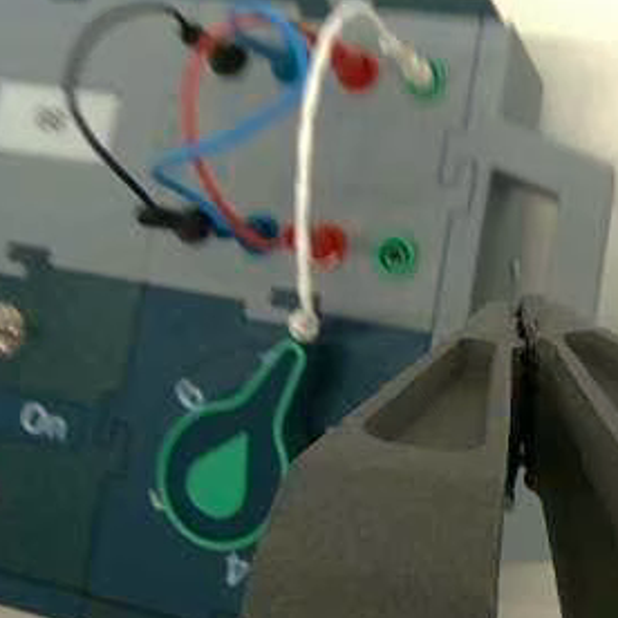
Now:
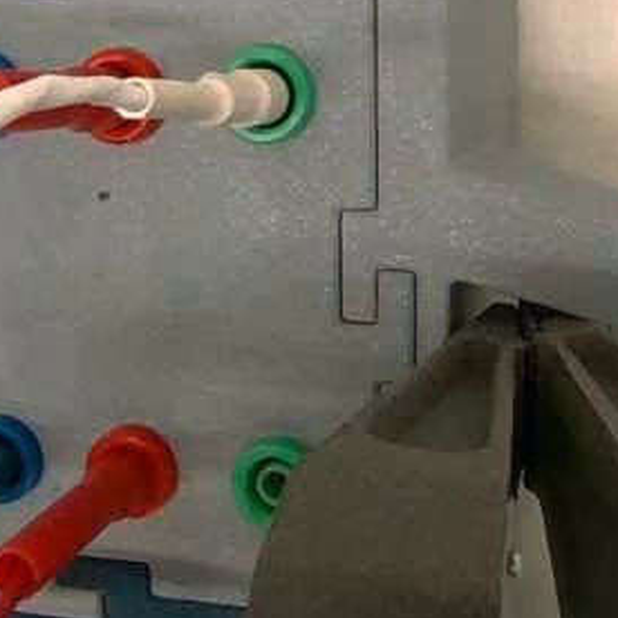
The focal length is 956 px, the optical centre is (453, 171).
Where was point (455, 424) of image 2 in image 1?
on the gripper
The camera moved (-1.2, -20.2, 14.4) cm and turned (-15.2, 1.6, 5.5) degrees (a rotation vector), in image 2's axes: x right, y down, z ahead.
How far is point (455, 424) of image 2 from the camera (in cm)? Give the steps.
Same point in image 1: it moves with the camera, so can't triangulate
Depth ~ 9.2 cm
